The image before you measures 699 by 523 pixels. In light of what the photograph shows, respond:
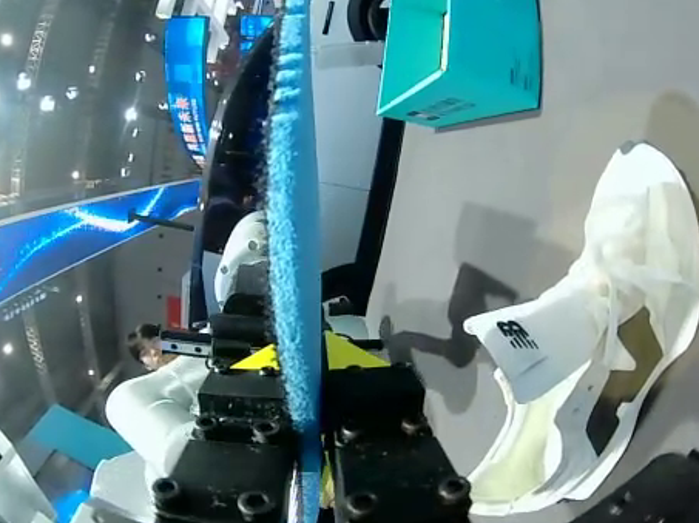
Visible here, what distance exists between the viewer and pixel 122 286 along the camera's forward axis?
17.225ft

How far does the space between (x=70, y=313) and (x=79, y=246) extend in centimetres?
122.2

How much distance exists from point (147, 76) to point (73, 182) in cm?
243.9

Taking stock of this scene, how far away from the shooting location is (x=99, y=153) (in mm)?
3998

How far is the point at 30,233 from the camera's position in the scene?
296.1 cm

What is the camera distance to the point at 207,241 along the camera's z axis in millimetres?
2647

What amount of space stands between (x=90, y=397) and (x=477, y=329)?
23.566 ft

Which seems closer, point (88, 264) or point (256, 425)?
point (256, 425)

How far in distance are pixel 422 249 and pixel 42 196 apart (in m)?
5.200

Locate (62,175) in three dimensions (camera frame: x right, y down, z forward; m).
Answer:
(-4.282, -1.149, 3.373)

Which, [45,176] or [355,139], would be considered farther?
[45,176]

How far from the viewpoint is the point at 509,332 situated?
0.145 m

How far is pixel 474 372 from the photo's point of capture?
420 millimetres

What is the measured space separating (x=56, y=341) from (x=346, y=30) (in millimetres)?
6048

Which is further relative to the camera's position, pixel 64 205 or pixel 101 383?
pixel 101 383

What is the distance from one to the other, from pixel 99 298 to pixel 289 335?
6.499 meters

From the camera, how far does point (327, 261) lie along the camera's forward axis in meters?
2.817

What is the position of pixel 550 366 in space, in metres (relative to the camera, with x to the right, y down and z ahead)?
(0.100, 0.055, 0.134)

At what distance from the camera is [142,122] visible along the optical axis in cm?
474.7

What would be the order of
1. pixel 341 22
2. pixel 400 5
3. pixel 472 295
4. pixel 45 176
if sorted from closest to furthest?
pixel 472 295 → pixel 400 5 → pixel 341 22 → pixel 45 176

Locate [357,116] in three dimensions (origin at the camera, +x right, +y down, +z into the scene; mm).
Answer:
(81, -1163, 2458)

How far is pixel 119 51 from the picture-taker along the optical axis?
11.593 feet

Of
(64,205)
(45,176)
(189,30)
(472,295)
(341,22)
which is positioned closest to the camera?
(472,295)
